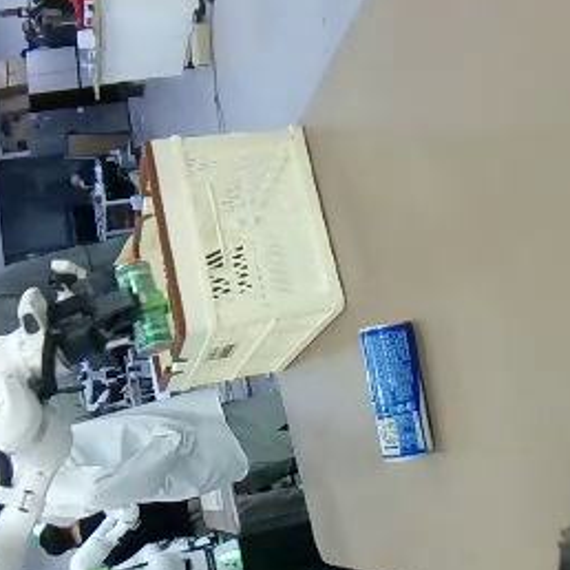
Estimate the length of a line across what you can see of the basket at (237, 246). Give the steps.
Actual span ~ 21.2 cm
Opposite edges: (156, 268), (328, 236)
Apparent span = sqrt((328 - 156)**2 + (268 - 236)**2) = 175 px
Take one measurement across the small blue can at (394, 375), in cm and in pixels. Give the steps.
Actual span ~ 13.4 cm
Opposite edges: (386, 325), (408, 458)
Apparent span = sqrt((408 - 386)**2 + (458 - 325)**2) = 135 px
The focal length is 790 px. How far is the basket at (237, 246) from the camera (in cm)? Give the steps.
Depth = focal length * actual span / apparent span = 790 * 21.2 / 175 = 95.7 cm
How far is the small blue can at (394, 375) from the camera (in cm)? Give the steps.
Depth = focal length * actual span / apparent span = 790 * 13.4 / 135 = 78.4 cm
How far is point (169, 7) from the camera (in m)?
4.449
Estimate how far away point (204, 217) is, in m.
0.917
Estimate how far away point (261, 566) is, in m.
3.081
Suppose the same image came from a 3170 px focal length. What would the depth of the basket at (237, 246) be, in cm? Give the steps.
Depth = focal length * actual span / apparent span = 3170 * 21.2 / 175 = 384.0 cm
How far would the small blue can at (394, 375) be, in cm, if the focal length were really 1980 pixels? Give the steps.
Depth = focal length * actual span / apparent span = 1980 * 13.4 / 135 = 196.5 cm
